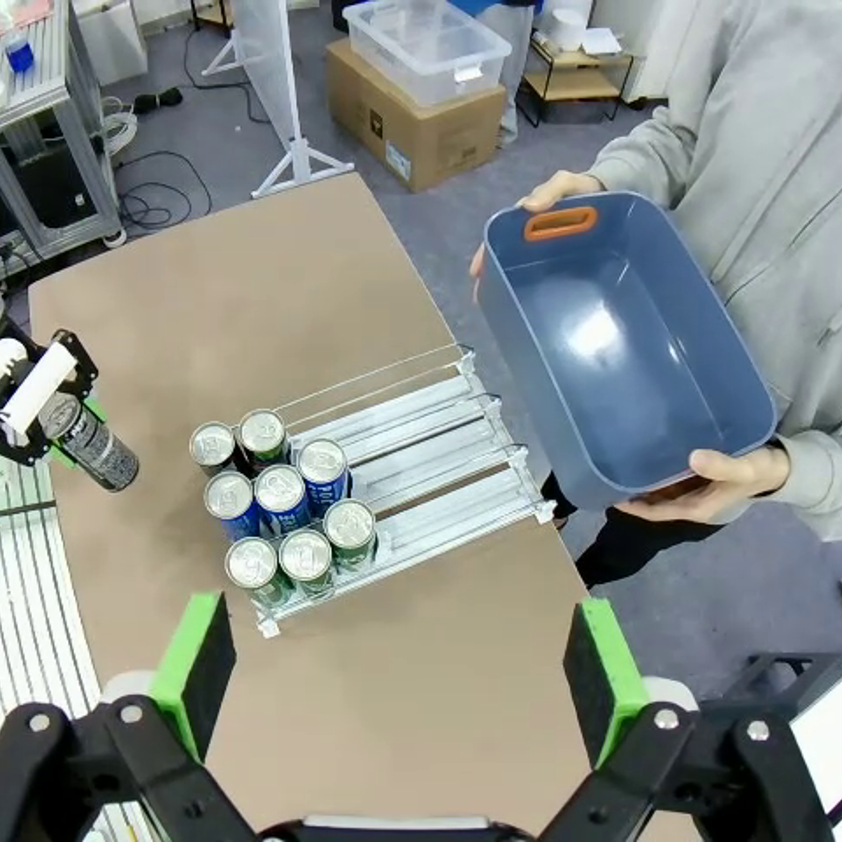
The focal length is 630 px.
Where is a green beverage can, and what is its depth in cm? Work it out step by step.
Pixel: (255, 570)
Endpoints: (244, 588), (276, 555)
Apparent size = √((276 − 244)² + (588 − 555)²) = 46 px
Physical size ≈ 4.5 cm
Depth = focal length × physical size / apparent size = 630 × 4.5 / 46 = 61.6 cm
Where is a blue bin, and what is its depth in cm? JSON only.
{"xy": [632, 369], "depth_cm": 61.9}
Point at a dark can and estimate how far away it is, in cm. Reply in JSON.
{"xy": [79, 434], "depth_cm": 57.5}
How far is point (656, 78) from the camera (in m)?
2.223
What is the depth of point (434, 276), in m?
2.022
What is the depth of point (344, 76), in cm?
203.9
